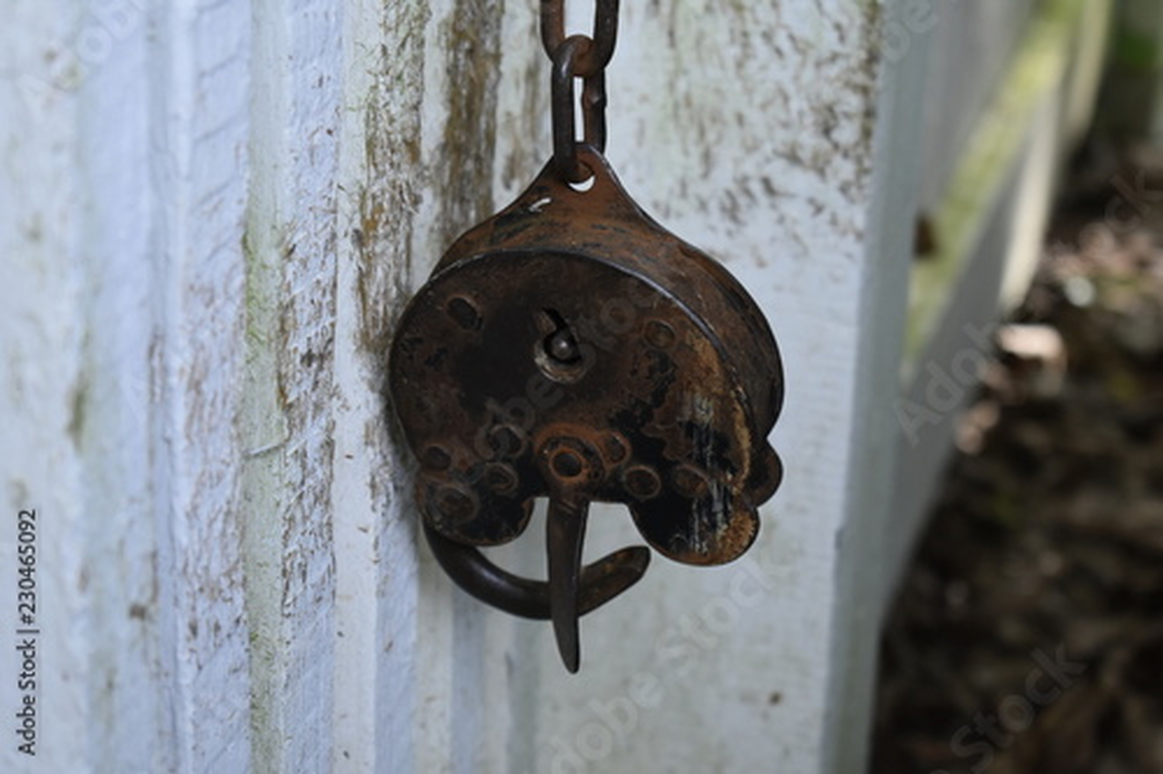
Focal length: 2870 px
closer: the padlock or the surface at <745, 91>	the padlock
farther from lens, the metal loop located at <568, 110> or the surface at <766, 263>	the surface at <766, 263>
true distance the curved iron hook located at <543, 591> to the surface at <745, 91>	17.9 cm
